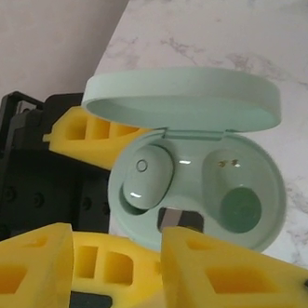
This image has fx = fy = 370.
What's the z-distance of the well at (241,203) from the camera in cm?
About 10.8 centimetres.
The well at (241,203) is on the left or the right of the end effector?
Right.
